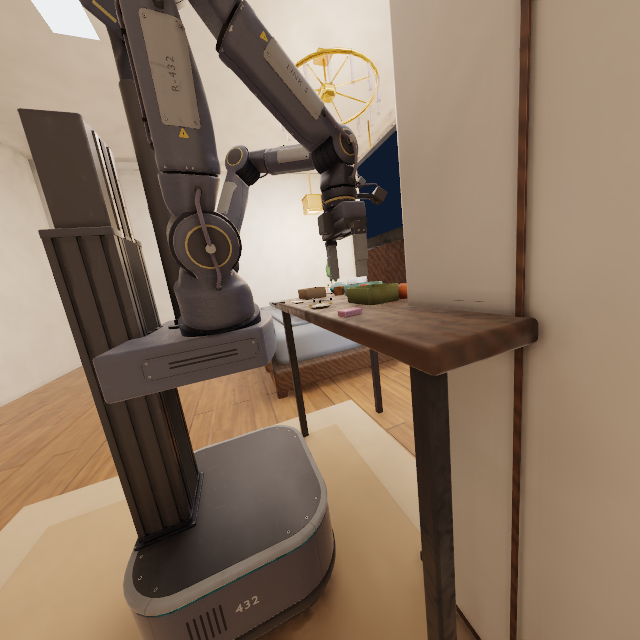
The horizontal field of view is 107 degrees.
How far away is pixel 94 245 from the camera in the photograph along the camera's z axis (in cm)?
46.3

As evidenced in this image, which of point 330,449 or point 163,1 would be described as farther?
point 330,449

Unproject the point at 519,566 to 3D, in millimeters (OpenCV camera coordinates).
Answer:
(329, 407, 388)

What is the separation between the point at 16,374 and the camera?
2553 millimetres

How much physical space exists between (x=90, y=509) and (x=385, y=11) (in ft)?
12.82

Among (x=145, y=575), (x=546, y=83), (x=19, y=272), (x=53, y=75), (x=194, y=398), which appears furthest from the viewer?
(x=19, y=272)

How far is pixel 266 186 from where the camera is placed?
4437 mm

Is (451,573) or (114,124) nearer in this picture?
(451,573)

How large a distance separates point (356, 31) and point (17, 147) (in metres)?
4.38

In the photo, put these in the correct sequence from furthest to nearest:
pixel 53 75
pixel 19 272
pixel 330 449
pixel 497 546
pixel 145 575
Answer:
pixel 19 272, pixel 53 75, pixel 330 449, pixel 145 575, pixel 497 546

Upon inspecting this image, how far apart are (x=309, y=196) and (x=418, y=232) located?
3954mm

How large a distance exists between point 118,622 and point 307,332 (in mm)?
1437

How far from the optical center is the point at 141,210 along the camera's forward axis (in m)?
3.83

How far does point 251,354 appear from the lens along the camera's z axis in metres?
0.44

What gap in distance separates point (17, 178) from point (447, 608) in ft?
17.91

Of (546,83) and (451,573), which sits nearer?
(546,83)

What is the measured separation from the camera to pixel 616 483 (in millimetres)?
261

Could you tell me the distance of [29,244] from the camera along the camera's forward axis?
305.8cm

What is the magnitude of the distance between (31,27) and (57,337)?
3.17 m

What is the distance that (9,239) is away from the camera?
278.5 cm

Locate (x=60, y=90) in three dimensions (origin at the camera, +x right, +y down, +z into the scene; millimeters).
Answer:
(-2591, -2292, 2350)

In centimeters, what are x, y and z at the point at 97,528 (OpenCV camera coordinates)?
(-84.2, 78.9, 89.1)

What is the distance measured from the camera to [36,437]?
5.447 ft
